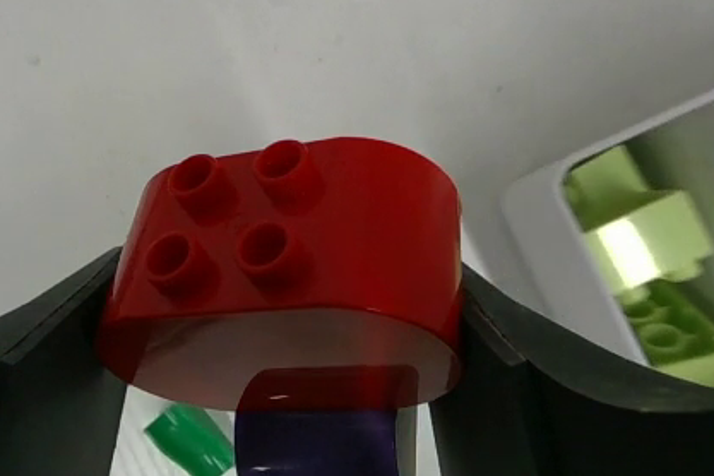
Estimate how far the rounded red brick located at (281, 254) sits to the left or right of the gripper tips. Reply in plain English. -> It's 0.1 inches right.
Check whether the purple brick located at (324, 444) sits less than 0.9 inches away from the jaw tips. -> no
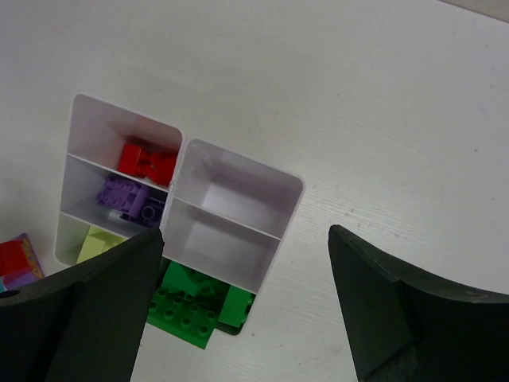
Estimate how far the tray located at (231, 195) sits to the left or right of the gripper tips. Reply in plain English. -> It's 0.9 inches left.
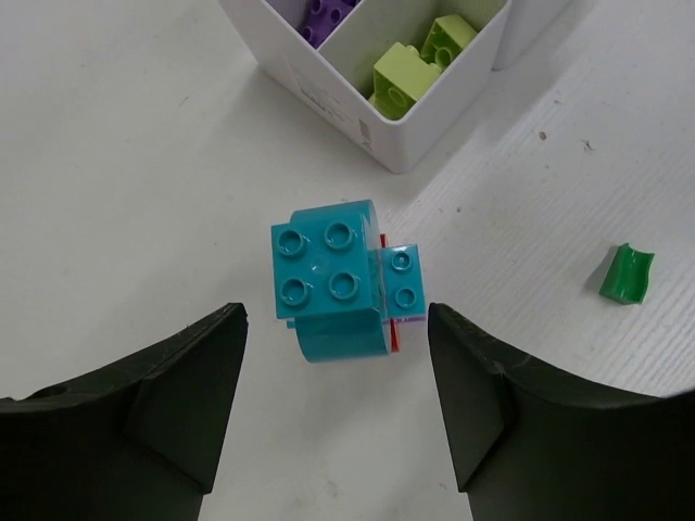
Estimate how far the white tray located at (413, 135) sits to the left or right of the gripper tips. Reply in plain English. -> It's 1.6 inches right.
